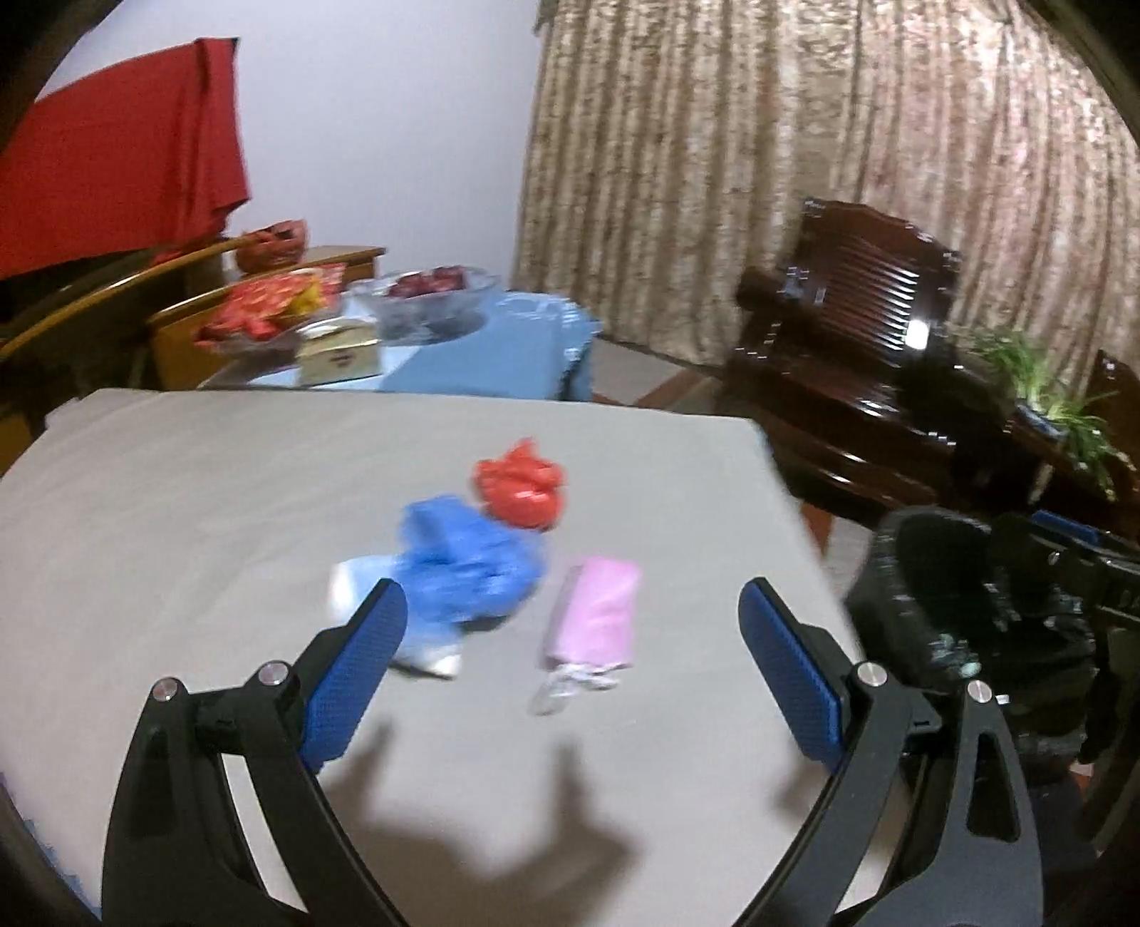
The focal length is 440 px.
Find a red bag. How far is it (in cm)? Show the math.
Position in the image: (521, 485)
Edge pixels: (503, 453), (543, 531)
Apparent size = √((543 − 503)² + (531 − 453)²) = 88 px
Actual size ≈ 7.0 cm
Distance = focal length × actual size ÷ apparent size = 440 × 7.0 ÷ 88 = 35.0 cm
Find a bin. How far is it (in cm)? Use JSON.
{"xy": [927, 571], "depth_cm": 35.7}
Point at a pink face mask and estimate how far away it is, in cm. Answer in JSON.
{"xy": [596, 617], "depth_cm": 25.2}
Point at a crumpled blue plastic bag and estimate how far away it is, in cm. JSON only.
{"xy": [464, 564], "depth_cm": 23.0}
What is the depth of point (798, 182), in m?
1.435
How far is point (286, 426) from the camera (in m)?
0.427
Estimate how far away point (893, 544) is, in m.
0.301
